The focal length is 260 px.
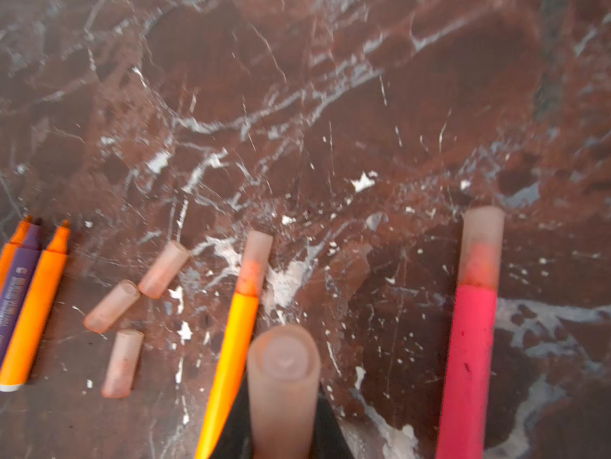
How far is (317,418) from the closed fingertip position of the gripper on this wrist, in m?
0.027

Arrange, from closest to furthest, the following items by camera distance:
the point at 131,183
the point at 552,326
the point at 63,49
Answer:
1. the point at 552,326
2. the point at 131,183
3. the point at 63,49

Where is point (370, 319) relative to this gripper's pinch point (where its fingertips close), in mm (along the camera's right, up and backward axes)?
(45, 6, -48)

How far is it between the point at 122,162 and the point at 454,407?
0.871ft

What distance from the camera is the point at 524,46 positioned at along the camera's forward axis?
0.159 meters

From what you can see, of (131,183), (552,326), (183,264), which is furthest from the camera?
(131,183)

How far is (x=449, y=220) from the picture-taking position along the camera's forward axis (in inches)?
5.73

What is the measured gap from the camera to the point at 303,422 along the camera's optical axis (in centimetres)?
6.1

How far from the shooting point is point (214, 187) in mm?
179

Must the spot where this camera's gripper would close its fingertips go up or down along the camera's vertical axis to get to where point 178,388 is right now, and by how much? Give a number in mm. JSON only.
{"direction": "down", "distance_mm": 42}

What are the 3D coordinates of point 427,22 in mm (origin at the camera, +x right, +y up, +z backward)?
(76, 123, -174)

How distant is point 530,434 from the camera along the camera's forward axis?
121 millimetres

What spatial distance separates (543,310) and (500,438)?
0.056 meters

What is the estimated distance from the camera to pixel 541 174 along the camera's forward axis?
143 millimetres

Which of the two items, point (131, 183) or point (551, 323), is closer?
point (551, 323)

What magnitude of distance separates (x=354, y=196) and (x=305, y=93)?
0.079 m

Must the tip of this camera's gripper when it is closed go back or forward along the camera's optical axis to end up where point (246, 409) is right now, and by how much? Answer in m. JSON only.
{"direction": "back", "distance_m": 0.021}

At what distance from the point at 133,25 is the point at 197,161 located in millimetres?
176

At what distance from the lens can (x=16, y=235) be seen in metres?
0.196

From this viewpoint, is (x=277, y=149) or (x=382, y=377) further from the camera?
(x=277, y=149)

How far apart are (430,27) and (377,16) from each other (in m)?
0.035

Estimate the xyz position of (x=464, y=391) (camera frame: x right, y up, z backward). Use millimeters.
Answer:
(66, -64, -116)

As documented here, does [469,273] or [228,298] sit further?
[228,298]

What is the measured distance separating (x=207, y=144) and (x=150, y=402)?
0.169 metres

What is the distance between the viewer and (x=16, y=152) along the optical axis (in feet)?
0.778

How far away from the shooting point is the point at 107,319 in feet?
0.533

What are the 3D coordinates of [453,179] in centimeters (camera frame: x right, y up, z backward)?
(7.9, 2.5, -15.0)
